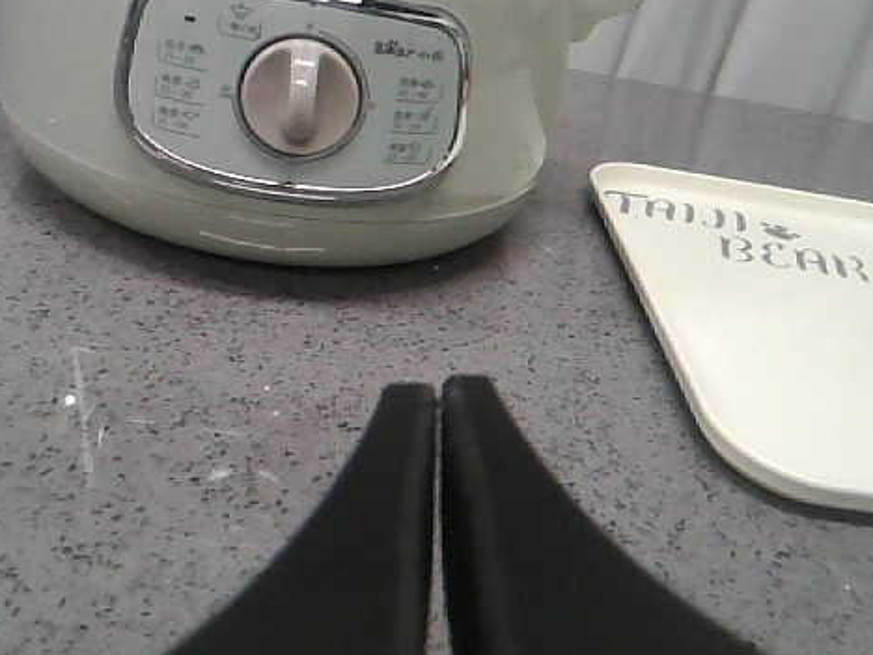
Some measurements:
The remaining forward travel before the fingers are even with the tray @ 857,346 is 0.245 m.
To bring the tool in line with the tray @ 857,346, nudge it right.
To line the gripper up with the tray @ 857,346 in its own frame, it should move 0.187 m to the right and 0.130 m down.
